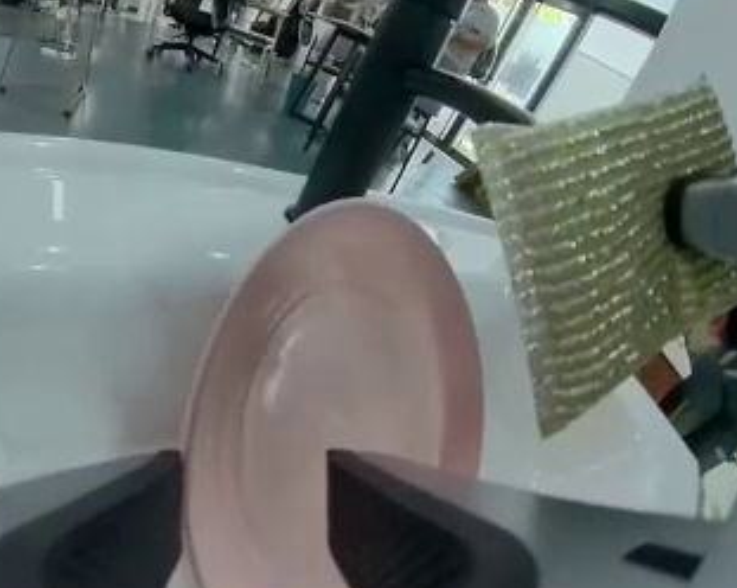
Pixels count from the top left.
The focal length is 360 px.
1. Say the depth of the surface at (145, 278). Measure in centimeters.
That's 14.7 cm.
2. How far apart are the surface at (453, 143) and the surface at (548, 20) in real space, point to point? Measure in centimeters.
Best guess: 199.3 cm.
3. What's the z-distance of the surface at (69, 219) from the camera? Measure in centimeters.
Looks like 13.2 cm.
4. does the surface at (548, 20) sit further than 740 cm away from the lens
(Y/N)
N
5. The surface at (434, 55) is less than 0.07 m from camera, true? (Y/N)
N
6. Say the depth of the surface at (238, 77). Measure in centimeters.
Maybe 273.8 cm.
